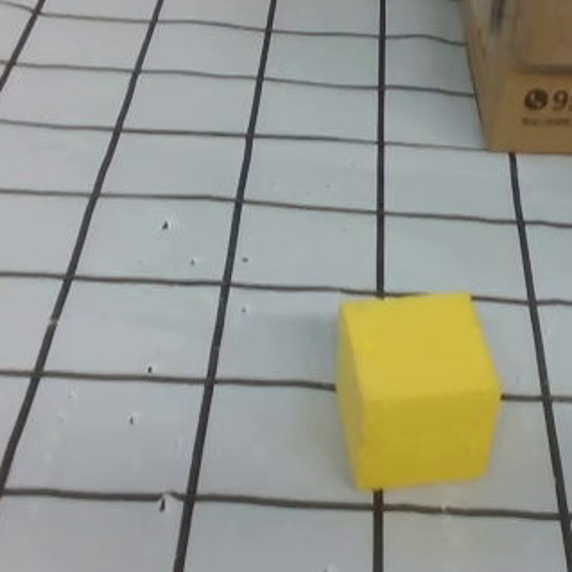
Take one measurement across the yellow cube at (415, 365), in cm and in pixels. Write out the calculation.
Physical size ~ 5.1 cm
Endpoints: (408, 297), (428, 482)
Apparent size = sqrt((428 - 408)**2 + (482 - 297)**2) = 186 px
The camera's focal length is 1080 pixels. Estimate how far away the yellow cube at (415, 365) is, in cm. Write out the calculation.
Depth = focal length * physical size / apparent size = 1080 * 5.1 / 186 = 29.6 cm
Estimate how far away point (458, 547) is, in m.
0.286
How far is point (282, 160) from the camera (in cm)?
41.2
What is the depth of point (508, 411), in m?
0.323
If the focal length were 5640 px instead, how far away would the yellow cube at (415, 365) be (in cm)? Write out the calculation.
Depth = focal length * physical size / apparent size = 5640 * 5.1 / 186 = 154.6 cm
